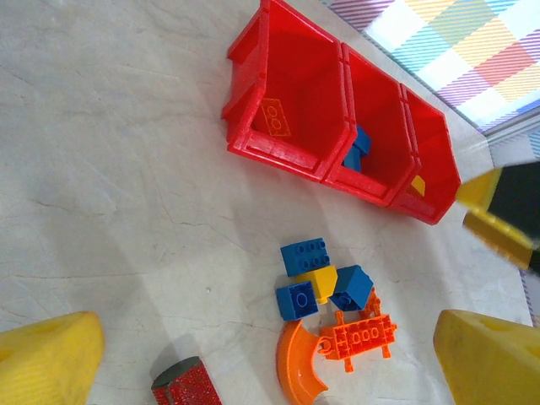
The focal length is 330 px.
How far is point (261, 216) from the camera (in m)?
0.355
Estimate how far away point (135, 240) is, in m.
0.271
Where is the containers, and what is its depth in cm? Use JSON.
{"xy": [295, 76], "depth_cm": 44.7}
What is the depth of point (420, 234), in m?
0.530
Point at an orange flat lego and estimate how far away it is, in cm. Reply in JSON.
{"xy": [278, 116], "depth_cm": 38.9}
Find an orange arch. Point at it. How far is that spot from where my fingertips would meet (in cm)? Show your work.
Where the fingertips would meet: at (267, 329), depth ≈ 9.3 cm
Orange arch: at (299, 371), depth ≈ 30.6 cm
Ahead = object depth − fingertip depth = 30.6 − 9.3 = 21.3 cm
Right of the fingertips ≈ 3.2 cm
Down from the fingertips ≈ 12.1 cm
Total distance = √(ahead² + right² + down²) = √(21.3² + 3.2² + 12.1²) = 24.7 cm
